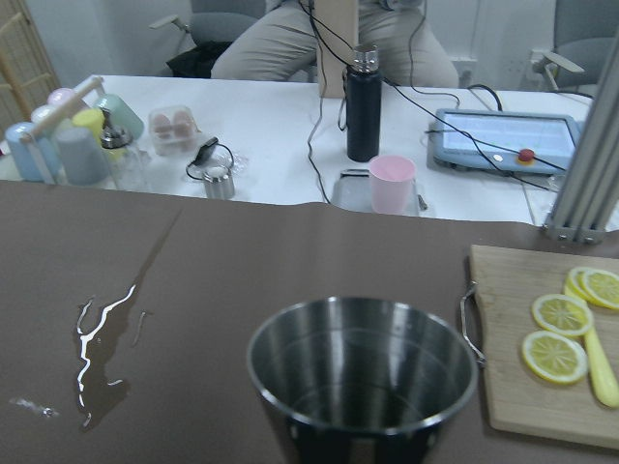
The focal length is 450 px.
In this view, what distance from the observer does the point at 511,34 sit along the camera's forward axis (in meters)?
2.213

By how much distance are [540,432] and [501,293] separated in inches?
6.30

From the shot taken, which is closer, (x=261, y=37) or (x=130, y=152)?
(x=130, y=152)

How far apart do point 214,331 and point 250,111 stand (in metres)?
0.772

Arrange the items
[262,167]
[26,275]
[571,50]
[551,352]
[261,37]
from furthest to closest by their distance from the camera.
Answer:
1. [571,50]
2. [261,37]
3. [262,167]
4. [26,275]
5. [551,352]

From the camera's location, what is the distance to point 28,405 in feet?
1.489

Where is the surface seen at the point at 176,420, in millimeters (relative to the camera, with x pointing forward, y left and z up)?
(437, 130, -181)

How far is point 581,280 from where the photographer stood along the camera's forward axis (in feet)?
1.690

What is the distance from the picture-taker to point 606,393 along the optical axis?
41.4 cm

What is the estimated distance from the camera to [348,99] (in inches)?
35.11

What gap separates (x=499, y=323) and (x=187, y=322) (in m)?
0.352

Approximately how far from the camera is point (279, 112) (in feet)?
3.764

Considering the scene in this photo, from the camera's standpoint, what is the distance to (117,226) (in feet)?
2.182

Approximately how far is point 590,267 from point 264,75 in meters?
1.092

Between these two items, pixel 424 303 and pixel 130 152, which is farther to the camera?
pixel 130 152

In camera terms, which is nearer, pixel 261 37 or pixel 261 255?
pixel 261 255

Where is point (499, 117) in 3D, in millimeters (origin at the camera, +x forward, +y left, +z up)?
(1020, -430, 266)

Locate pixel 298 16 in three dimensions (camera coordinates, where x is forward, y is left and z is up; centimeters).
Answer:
(141.9, 3.7, 68.7)

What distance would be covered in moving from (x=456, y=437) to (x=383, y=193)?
1.296 ft

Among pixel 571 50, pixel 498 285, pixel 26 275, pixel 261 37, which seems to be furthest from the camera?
pixel 571 50

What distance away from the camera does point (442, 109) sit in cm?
106.1

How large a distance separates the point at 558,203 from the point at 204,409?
19.46 inches

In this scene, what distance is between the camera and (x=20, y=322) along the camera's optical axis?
1.758ft
